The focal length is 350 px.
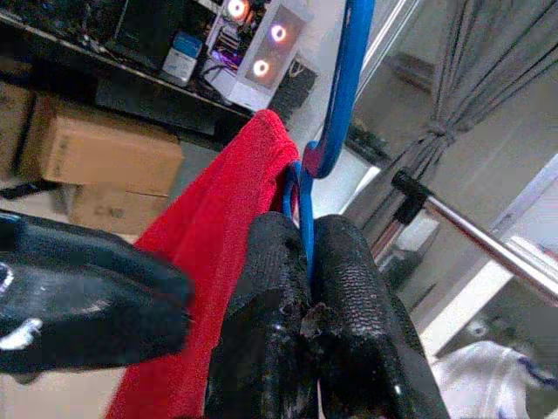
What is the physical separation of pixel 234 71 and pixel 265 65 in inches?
4.66

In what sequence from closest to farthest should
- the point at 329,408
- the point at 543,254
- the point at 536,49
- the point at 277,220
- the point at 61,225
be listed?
the point at 329,408 → the point at 277,220 → the point at 61,225 → the point at 543,254 → the point at 536,49

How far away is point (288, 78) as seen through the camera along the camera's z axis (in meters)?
1.301

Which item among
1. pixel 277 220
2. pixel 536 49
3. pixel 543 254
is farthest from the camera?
pixel 536 49

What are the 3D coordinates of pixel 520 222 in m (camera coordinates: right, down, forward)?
(0.744, 0.055, 1.072)

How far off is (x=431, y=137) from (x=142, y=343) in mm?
1232

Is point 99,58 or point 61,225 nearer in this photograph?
point 61,225

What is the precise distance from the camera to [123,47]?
1056mm

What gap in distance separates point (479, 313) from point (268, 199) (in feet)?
3.240

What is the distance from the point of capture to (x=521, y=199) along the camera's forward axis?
1.100 m

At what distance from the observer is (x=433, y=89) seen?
1200 mm

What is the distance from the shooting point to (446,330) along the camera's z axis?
35.10 inches

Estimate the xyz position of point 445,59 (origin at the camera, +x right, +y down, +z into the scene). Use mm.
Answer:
(557, -480, 1169)

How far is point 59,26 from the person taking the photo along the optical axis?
98.8cm

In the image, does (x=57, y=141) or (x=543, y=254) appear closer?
(x=543, y=254)

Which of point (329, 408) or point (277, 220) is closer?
point (329, 408)

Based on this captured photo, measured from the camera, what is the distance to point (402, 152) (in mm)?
1227

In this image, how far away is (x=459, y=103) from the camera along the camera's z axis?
114.1 cm

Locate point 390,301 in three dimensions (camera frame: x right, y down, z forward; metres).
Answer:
(0.020, 0.017, 0.063)

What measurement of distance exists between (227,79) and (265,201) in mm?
1260

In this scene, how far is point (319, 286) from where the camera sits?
0.226 ft

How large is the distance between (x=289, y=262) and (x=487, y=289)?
3.140 feet

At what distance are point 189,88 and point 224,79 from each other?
0.144m
